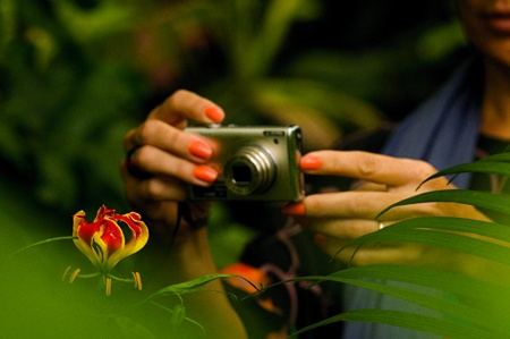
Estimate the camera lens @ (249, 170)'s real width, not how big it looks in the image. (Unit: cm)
3.7cm

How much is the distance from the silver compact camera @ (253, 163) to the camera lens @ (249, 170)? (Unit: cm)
1.0cm

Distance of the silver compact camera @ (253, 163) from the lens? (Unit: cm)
102.9cm

